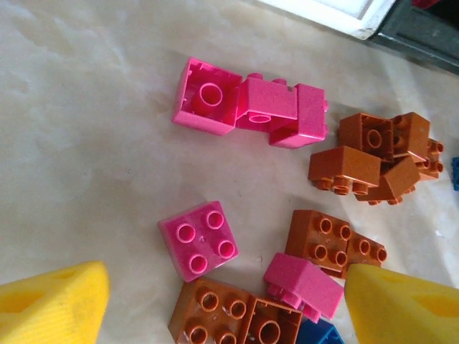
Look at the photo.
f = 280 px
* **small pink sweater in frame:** no
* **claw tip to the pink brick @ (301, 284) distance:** 7.1 centimeters
